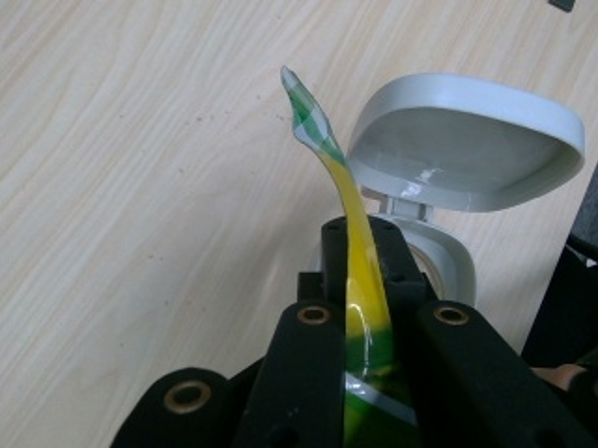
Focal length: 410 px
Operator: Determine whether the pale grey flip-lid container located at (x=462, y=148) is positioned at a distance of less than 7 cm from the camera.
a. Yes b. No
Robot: b
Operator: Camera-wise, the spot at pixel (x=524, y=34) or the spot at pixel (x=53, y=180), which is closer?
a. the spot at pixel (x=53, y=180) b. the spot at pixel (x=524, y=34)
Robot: a
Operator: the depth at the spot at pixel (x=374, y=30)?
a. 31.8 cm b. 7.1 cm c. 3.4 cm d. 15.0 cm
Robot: a
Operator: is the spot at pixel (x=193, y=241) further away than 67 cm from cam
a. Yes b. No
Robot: b
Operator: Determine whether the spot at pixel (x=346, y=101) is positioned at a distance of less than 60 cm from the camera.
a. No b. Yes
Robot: b
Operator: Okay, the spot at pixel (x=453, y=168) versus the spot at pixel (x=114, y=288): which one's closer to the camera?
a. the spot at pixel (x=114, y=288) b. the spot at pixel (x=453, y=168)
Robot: b
